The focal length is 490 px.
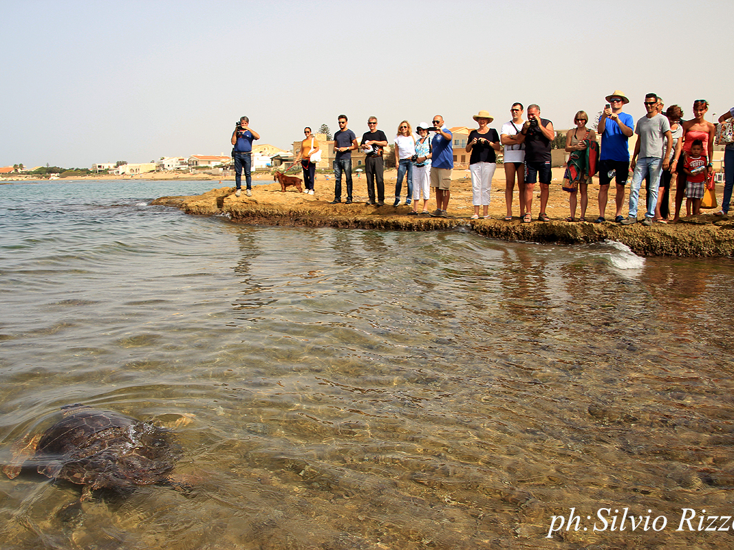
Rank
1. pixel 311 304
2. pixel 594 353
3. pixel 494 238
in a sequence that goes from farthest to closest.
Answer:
pixel 494 238 > pixel 311 304 > pixel 594 353

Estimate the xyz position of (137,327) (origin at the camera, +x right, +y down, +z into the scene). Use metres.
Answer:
(-2.16, 0.50, 4.61)

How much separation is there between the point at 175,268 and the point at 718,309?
697 cm

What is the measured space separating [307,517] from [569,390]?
2.06 m

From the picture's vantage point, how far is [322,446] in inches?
109

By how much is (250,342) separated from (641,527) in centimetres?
307

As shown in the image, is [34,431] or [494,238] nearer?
[34,431]

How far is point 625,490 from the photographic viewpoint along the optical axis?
2.40 metres

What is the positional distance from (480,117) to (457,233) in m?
2.20

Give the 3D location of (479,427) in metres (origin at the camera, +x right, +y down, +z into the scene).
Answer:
(0.67, 0.91, 2.95)

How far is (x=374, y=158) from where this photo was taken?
445 inches

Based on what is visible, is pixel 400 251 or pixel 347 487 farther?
pixel 400 251

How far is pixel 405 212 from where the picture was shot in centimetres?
1142

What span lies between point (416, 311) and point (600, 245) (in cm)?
498

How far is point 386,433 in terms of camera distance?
9.48 ft

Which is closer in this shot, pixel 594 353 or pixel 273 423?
pixel 273 423

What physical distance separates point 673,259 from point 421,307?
199 inches

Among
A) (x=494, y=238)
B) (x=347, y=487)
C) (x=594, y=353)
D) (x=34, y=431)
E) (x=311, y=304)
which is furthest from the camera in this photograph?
(x=494, y=238)

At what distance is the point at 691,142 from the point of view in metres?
7.89

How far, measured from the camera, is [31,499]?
238 cm

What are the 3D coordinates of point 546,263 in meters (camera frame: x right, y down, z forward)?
(2.74, -0.17, 7.59)

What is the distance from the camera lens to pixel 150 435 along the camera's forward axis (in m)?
2.83

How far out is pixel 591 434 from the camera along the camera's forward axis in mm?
2889
